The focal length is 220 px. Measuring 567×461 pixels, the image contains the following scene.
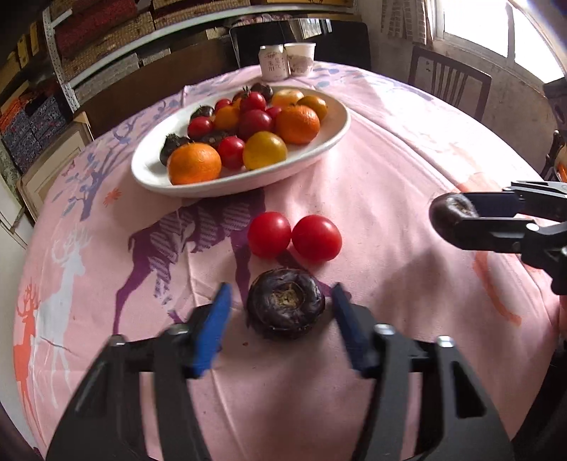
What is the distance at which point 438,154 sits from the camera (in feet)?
0.643

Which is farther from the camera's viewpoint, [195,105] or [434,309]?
[195,105]

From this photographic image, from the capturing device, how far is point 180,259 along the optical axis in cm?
15.6

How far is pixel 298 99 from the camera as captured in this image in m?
0.221

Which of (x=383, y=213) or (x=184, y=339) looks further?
(x=383, y=213)

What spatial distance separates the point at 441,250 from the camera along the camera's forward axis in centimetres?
13.0

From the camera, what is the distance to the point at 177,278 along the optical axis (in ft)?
0.480

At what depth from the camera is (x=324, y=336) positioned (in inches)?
4.40

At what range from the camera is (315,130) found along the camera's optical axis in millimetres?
199

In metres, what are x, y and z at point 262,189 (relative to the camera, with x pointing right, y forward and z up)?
(-0.016, 0.189, 0.039)

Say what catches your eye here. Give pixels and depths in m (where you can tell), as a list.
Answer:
- can (273,61): 0.376 m
- white plate (153,173): 0.202 m
- dark chair (449,84)
- paper cup (301,58): 0.380 m

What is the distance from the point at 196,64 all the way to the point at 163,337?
125.2 cm

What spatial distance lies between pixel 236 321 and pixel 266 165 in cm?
11.7

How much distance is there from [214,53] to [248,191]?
1147 mm

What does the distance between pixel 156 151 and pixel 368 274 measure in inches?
10.61

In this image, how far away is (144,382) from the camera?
99 millimetres

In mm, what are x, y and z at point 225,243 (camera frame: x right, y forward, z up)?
(-41, 160, -8)

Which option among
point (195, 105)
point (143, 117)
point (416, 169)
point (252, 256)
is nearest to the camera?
point (252, 256)
